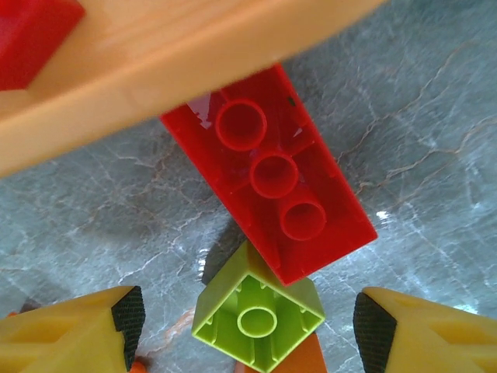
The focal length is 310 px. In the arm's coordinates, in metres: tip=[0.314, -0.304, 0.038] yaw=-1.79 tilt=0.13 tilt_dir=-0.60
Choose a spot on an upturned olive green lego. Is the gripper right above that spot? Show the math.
Upturned olive green lego: pixel (258, 315)
Where the gripper would land: (248, 292)
Error right in the image ~ 0.003 m
Error up in the image ~ -0.011 m
Image right, in the arm's axes = (cos(yaw), sin(yaw)) = (cos(-1.79), sin(-1.79)) = (-0.217, -0.976)
Image up, in the arm's axes = (-sin(yaw), cos(yaw)) = (0.976, -0.217)
Move = error right * image right + error up * image up = 0.003 * (-0.217, -0.976) + (-0.011) * (0.976, -0.217) = (-0.011, -0.001) m
New position = tip + move = (0.314, -0.304) + (-0.011, -0.001) = (0.303, -0.305) m
Distance to move = sqrt((-0.011)**2 + (-0.001)**2) = 0.011 m
Lined up (within 0.02 m)? 0.011 < 0.02, so yes
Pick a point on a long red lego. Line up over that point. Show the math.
Long red lego: pixel (268, 175)
Where the gripper would land: (248, 292)
Error right in the image ~ 0.007 m
Error up in the image ~ 0.038 m
Image right, in the arm's axes = (cos(yaw), sin(yaw)) = (cos(-1.79), sin(-1.79)) = (-0.217, -0.976)
Image up, in the arm's axes = (-sin(yaw), cos(yaw)) = (0.976, -0.217)
Move = error right * image right + error up * image up = 0.007 * (-0.217, -0.976) + 0.038 * (0.976, -0.217) = (0.036, -0.015) m
New position = tip + move = (0.314, -0.304) + (0.036, -0.015) = (0.350, -0.319) m
Distance to move = sqrt(0.036**2 + (-0.015)**2) = 0.039 m
Already lined up (within 0.02 m)? 0.039 >= 0.02, so no
